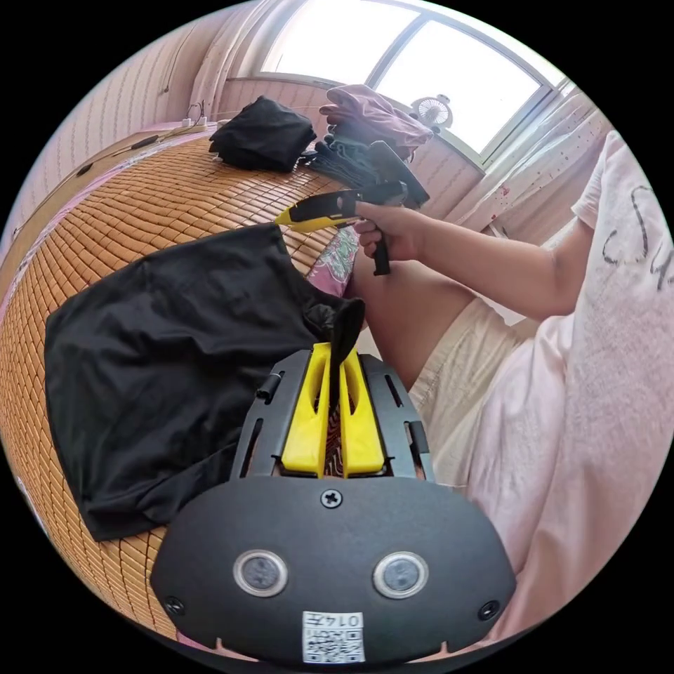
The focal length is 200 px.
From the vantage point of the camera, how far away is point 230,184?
377mm

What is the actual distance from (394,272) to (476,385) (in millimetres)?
237

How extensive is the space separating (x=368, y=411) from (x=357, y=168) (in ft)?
2.478

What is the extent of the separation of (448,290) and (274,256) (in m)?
0.293

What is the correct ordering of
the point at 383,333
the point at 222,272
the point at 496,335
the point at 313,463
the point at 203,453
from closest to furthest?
1. the point at 313,463
2. the point at 203,453
3. the point at 496,335
4. the point at 222,272
5. the point at 383,333

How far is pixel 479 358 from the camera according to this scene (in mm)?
210

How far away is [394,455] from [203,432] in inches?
8.63

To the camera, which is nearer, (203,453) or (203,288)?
(203,453)

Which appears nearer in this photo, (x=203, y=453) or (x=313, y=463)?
(x=313, y=463)

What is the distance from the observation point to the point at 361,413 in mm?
78

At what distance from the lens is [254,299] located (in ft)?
0.891

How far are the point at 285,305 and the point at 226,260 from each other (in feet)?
0.423

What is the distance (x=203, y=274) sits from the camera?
0.251 metres

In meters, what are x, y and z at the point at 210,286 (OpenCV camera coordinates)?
(-0.191, -0.085, 0.249)

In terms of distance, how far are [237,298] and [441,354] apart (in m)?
0.292

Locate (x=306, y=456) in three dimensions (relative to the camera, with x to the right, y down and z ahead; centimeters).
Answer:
(-1.2, 3.9, 6.2)

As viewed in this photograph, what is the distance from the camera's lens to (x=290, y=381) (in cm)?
9.1

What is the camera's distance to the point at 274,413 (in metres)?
0.076

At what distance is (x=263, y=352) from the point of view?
0.806 ft

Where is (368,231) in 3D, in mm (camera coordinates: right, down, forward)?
(44, -170, 268)

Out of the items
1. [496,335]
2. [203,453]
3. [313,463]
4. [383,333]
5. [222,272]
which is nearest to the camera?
[313,463]

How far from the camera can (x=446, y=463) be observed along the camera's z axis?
0.574 ft

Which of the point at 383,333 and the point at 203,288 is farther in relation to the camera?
the point at 383,333
